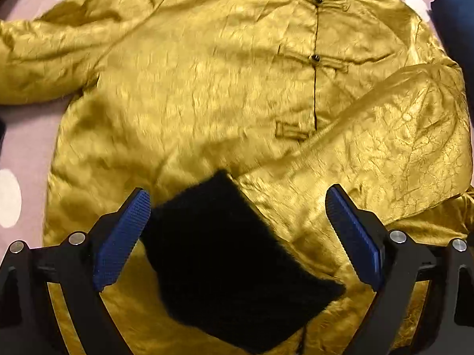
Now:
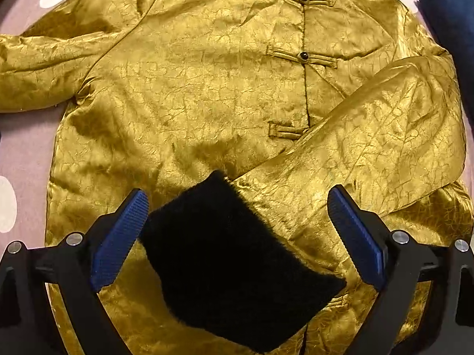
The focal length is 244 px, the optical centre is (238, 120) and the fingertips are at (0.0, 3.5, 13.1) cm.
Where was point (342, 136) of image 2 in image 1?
[350, 139]
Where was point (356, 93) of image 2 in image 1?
[365, 97]
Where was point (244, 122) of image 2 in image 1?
[251, 120]
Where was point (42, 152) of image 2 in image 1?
[46, 144]
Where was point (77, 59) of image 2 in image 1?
[85, 50]
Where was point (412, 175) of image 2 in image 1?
[421, 183]
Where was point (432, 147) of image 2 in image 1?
[442, 155]
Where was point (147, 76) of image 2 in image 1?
[157, 70]
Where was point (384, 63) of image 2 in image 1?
[395, 68]
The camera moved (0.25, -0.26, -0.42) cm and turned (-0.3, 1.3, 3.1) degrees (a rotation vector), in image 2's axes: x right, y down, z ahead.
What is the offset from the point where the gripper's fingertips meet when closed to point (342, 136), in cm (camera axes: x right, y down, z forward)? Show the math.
Same point in image 1: (350, 139)
Lens distortion: small
With the camera's turn undone = (350, 139) rotated by (0.3, -1.3, -3.1) degrees = (344, 132)
Shift in y = 132 − 136 = -4 px, too small to triangulate
Estimated depth ≈ 18.0 cm
Right of the camera ≈ 8.2 cm
Down from the camera ≈ 1.3 cm
Offset = (right, down, depth) − fingertips = (8.2, 1.3, 18.0) − (0.0, 3.5, 13.1) = (8.2, -2.2, 4.9) cm
Between the fingers? no
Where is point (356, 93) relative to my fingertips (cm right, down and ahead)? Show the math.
Same point in image 1: (365, 97)
Lens distortion: too large to triangulate
Estimated depth ≈ 21.0 cm
Right of the camera ≈ 11.1 cm
Down from the camera ≈ -2.5 cm
Offset = (right, down, depth) − fingertips = (11.1, -2.5, 21.0) − (0.0, 3.5, 13.1) = (11.1, -6.0, 7.9) cm
Between the fingers? no
